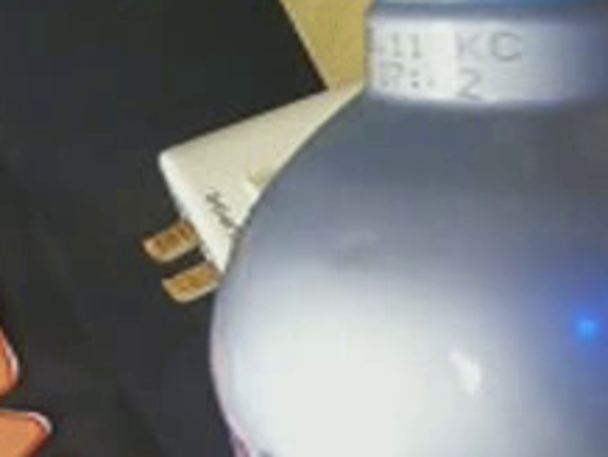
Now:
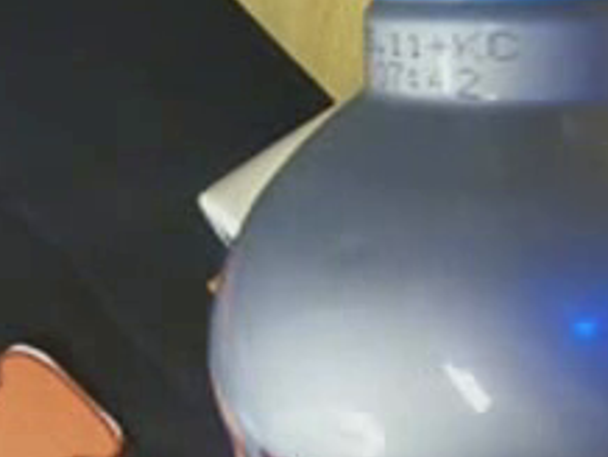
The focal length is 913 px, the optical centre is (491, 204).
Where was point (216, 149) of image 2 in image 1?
[198, 113]
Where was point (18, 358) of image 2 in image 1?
out of view
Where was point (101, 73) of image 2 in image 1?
[112, 20]
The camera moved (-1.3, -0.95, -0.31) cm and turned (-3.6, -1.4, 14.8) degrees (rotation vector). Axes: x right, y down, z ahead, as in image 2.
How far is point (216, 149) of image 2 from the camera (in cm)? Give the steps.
Same point in image 1: (198, 113)
Lens distortion: too large to triangulate
Depth ≈ 63.8 cm
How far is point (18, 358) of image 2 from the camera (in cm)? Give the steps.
Same point in image 1: out of view, so can't triangulate
Depth ≈ 57.5 cm
